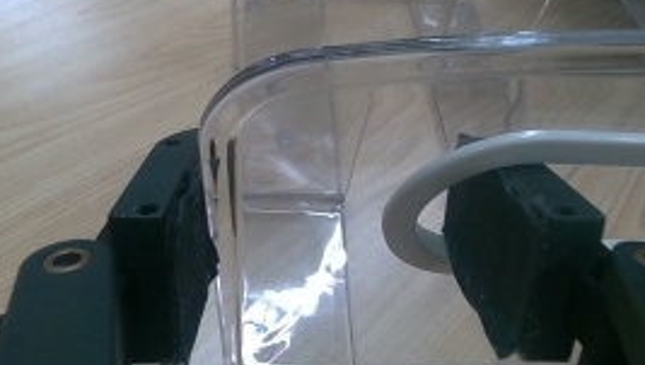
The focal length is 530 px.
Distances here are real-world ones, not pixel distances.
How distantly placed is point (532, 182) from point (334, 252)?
0.14 m

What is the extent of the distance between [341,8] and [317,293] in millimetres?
185

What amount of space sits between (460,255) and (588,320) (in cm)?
3.2

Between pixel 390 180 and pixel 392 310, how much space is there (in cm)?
6.4

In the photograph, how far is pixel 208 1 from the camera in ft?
1.01

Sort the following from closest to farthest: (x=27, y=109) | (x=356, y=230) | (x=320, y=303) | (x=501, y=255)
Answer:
(x=501, y=255) → (x=320, y=303) → (x=356, y=230) → (x=27, y=109)

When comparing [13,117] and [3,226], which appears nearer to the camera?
[3,226]

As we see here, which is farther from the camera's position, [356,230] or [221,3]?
[221,3]

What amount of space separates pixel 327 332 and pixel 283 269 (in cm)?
3.1

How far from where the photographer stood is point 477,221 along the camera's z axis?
0.10 metres

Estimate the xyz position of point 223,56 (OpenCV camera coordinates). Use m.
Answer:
(-0.054, -0.068, 0.281)

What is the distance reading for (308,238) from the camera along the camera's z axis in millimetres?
221

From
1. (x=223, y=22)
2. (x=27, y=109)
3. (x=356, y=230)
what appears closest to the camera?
(x=356, y=230)

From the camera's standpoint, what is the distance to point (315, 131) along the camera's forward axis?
10.08 inches

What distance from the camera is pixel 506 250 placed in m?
0.09

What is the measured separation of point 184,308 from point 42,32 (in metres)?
0.26

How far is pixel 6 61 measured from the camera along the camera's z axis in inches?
10.40

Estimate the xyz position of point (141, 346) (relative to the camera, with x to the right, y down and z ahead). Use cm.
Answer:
(-2.9, 2.7, 8.4)

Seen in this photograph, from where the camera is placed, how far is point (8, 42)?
0.27m

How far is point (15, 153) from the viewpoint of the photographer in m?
0.23

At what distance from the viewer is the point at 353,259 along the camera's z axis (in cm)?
21.6

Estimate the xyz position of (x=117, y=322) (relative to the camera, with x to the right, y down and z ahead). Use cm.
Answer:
(-2.5, 1.7, 6.4)

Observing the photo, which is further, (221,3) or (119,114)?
(221,3)
